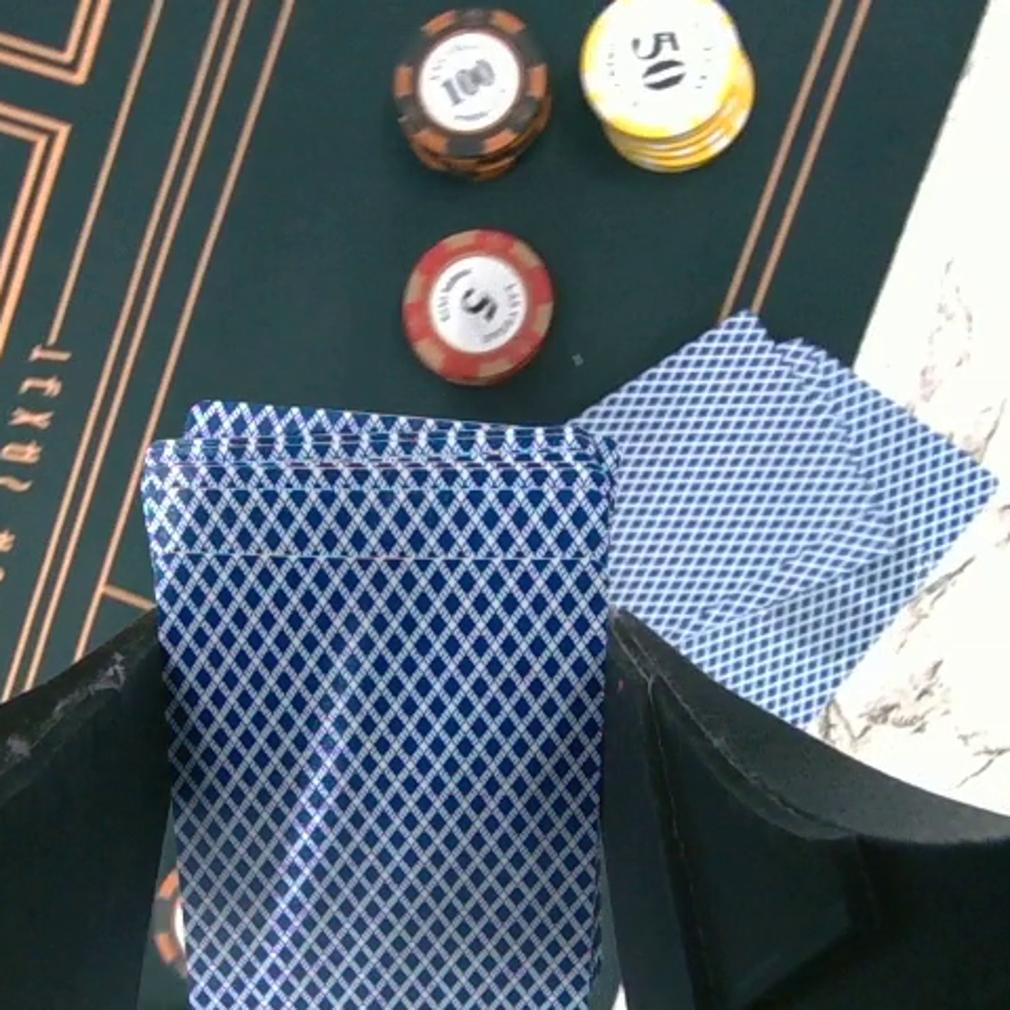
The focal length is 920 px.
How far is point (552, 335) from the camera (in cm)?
26.3
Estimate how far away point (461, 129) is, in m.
0.245
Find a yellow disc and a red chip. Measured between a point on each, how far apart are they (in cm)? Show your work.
Yellow disc: pixel (661, 43), depth ~ 23.7 cm
Red chip: pixel (482, 283), depth ~ 24.9 cm
Offset in the image plane ~ 7.6 cm
Depth offset = 24.9 - 23.7 = 1.2 cm
Distance = sqrt(offset in the image plane**2 + depth offset**2) = sqrt(7.6**2 + 1.2**2) = 7.7 cm
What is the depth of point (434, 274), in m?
0.251
